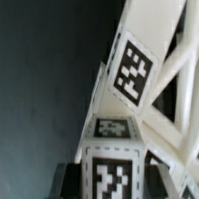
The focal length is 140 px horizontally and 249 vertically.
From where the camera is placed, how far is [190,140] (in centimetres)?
11.0

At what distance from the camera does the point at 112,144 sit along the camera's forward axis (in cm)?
7.0

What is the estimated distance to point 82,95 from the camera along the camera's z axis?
20.5 cm

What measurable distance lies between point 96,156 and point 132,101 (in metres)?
0.044

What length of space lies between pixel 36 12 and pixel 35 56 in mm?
33

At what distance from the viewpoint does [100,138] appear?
0.071 m

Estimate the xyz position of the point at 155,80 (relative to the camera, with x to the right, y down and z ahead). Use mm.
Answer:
(39, -7, 101)

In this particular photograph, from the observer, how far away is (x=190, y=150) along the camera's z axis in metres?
0.110

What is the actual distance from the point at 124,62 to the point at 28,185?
0.204m

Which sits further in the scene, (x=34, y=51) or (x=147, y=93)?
(x=34, y=51)

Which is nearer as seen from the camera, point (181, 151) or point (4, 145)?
point (181, 151)

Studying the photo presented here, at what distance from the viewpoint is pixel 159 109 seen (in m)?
0.207

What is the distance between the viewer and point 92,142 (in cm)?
7.0

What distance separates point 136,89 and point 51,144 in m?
0.158

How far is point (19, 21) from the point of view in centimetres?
19.0

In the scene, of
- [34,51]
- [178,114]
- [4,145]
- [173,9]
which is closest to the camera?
[173,9]

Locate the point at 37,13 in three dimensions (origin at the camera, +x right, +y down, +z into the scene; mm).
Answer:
(-81, -64, 188)
